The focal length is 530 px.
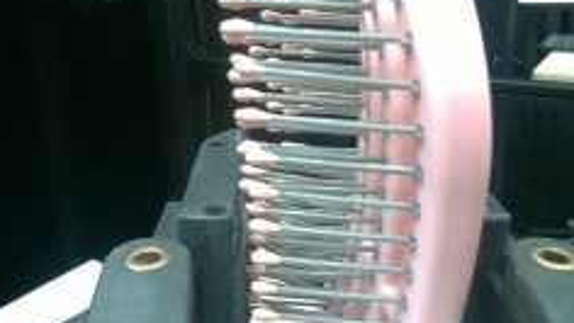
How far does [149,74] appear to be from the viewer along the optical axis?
1.413m

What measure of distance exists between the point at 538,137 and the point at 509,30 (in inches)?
15.18

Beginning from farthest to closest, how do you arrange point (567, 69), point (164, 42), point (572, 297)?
point (164, 42), point (567, 69), point (572, 297)

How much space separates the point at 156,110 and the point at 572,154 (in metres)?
1.218

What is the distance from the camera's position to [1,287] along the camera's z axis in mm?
1229

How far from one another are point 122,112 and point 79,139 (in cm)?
13.7

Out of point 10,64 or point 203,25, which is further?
point 203,25

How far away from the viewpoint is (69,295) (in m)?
0.514

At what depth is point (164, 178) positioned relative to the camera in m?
1.524

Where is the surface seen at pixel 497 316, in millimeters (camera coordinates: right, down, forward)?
(29, 22, 75)

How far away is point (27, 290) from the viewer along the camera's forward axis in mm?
1288

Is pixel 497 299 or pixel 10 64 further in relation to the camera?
pixel 10 64

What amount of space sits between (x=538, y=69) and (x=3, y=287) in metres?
1.279

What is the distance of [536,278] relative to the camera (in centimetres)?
6.8

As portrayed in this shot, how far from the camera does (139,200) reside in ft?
4.858

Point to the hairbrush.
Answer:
(421, 91)

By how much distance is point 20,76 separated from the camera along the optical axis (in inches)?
45.40

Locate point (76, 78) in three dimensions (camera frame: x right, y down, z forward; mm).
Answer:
(-511, -201, 1262)
